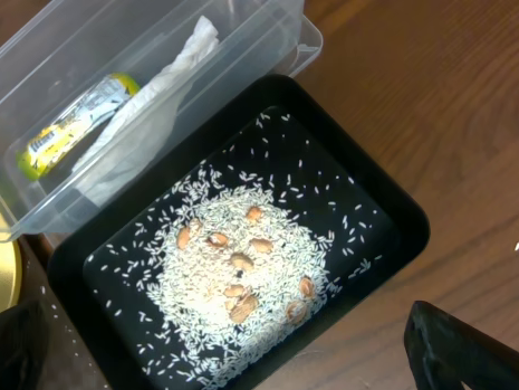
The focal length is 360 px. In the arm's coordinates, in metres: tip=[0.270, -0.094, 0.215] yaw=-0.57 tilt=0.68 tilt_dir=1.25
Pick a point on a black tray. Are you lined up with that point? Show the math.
Black tray: pixel (274, 113)
Spot straight below the gripper: (273, 298)
Gap right in the image ≈ 0.003 m
Gap up in the image ≈ 0.167 m
Image right, in the arm's axes = (cos(yaw), sin(yaw)) = (cos(-0.57), sin(-0.57)) = (0.842, -0.540)
Image up, in the arm's axes = (-sin(yaw), cos(yaw)) = (0.540, 0.842)
Move = gap right · image right + gap up · image up = 0.003 · (0.842, -0.540) + 0.167 · (0.540, 0.842) = (0.093, 0.139) m
Target = tip + move = (0.270, -0.094) + (0.093, 0.139) = (0.363, 0.045) m
Length of the move = √(0.093² + 0.139²) = 0.167 m
Lined up (within 0.02 m)? 0.167 ≥ 0.02, so no
